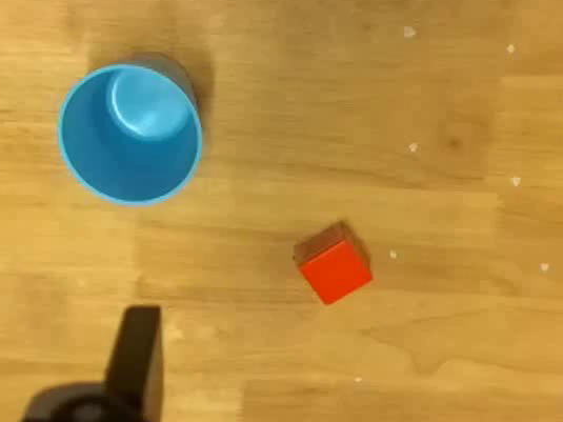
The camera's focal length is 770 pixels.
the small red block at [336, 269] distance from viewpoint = 520mm
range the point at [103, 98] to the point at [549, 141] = 286mm
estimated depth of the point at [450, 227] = 531mm
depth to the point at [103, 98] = 492mm
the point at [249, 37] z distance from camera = 487mm
